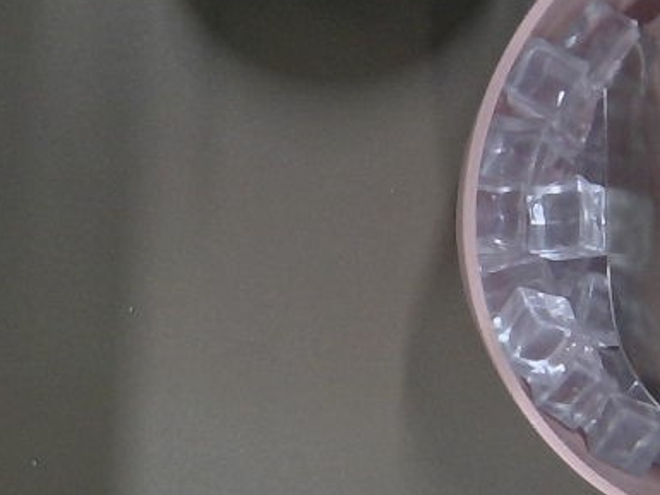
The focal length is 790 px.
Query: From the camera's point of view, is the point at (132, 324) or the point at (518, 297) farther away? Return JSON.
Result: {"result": "point at (132, 324)"}
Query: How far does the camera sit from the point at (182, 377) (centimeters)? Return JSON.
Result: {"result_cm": 31.9}
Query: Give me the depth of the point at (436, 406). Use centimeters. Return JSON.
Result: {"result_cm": 32.9}
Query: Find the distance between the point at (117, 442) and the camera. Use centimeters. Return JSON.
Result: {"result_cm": 31.6}
